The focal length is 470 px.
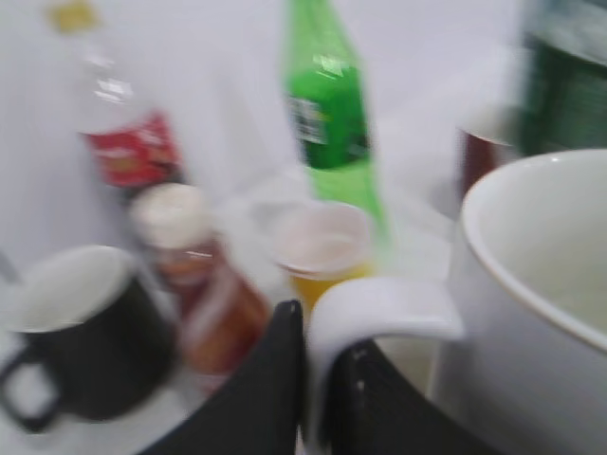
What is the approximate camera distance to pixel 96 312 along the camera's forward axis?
0.29 m

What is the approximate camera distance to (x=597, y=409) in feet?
0.23

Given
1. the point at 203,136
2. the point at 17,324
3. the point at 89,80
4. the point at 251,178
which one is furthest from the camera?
the point at 251,178

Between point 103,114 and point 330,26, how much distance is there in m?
0.17

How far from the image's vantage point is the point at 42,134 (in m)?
0.39

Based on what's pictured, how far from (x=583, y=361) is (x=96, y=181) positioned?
43.6cm

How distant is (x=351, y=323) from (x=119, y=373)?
0.27 m

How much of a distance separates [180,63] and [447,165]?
0.30 metres

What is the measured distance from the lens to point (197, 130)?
0.48m

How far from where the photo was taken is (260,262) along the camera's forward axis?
1.429 ft

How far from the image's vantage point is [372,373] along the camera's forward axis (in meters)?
0.08

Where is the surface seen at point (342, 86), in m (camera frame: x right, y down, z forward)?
(0.028, -0.088, 0.330)

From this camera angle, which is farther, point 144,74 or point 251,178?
point 251,178

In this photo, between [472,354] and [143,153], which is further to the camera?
[143,153]

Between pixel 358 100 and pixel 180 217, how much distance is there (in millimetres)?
175

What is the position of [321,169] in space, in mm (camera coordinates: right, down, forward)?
(14, -33, 366)

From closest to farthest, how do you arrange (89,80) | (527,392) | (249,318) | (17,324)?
(527,392) → (249,318) → (17,324) → (89,80)

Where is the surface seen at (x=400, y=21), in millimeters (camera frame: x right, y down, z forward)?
(125, -245, 605)

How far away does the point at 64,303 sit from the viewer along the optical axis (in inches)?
12.72

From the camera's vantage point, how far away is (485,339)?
8.5 centimetres

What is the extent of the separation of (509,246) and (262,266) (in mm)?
326

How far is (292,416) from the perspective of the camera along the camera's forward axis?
75 mm

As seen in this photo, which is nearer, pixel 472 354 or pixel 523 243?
pixel 472 354
